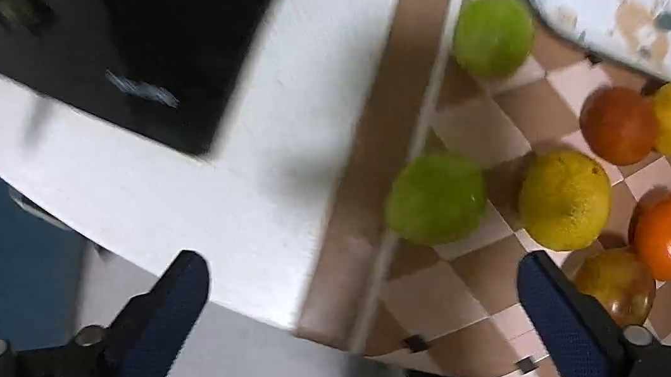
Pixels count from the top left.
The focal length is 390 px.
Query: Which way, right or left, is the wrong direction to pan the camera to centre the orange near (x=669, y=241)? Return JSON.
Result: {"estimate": "left"}
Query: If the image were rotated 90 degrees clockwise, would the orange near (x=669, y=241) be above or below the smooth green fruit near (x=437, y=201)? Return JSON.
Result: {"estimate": "below"}
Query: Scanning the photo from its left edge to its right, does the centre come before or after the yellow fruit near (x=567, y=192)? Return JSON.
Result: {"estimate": "before"}
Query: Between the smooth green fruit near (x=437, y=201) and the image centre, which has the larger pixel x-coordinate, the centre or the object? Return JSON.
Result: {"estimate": "the object"}
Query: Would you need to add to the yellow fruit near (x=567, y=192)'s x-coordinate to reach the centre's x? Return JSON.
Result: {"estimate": "no"}
